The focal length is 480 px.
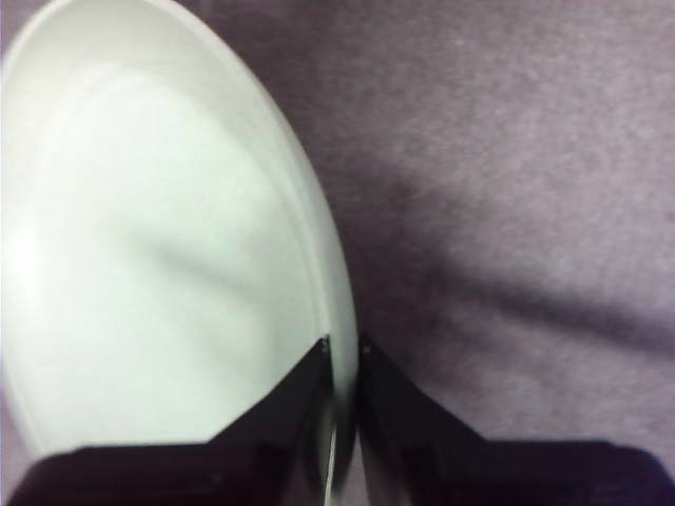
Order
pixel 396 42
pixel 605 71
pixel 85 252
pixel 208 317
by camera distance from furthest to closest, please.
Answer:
pixel 85 252 → pixel 208 317 → pixel 396 42 → pixel 605 71

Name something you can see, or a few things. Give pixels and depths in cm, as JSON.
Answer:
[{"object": "plate", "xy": [159, 242], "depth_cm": 17.8}]

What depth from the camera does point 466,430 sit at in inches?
3.26

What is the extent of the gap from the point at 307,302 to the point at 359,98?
67 mm

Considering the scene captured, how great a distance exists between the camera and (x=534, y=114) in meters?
0.132

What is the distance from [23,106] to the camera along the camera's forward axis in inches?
7.32

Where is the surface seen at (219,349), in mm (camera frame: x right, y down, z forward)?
(-45, 34, 173)

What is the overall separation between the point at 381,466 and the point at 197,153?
0.120 m

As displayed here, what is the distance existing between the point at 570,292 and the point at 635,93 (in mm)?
54

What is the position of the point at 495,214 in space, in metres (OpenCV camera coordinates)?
(0.044, -0.012, 0.140)

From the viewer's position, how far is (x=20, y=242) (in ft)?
0.682

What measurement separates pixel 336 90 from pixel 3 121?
0.451 feet

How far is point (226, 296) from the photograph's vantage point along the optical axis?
168 mm

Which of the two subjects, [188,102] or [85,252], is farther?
[85,252]

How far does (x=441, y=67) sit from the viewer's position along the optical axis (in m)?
0.140

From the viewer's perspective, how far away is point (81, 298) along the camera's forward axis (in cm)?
20.2

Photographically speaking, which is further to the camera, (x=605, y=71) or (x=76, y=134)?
(x=76, y=134)

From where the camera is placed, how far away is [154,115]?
0.167 meters
